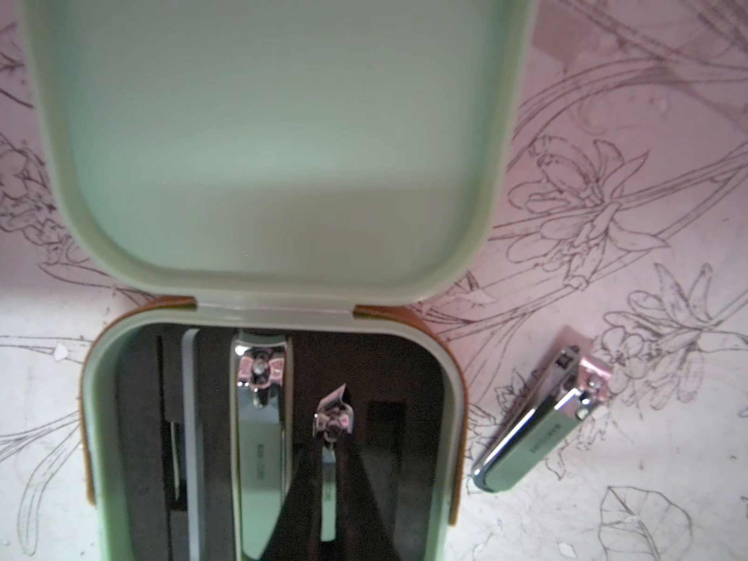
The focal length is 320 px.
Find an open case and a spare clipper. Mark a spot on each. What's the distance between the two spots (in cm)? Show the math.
Open case: at (453, 389), depth ≈ 8.9 cm
Spare clipper: at (537, 421), depth ≈ 10.1 cm
Difference in the image plane ≈ 3.5 cm
Depth difference = 10.1 - 8.9 = 1.2 cm
Total distance = √(difference in the image plane² + depth difference²) = √(3.5² + 1.2²) = 3.7 cm
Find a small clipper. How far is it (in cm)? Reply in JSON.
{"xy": [332, 417], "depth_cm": 9.6}
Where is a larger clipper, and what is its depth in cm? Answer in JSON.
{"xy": [259, 438], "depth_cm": 9.5}
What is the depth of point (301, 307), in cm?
8.9
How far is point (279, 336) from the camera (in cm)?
9.0
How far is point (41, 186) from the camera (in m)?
0.097
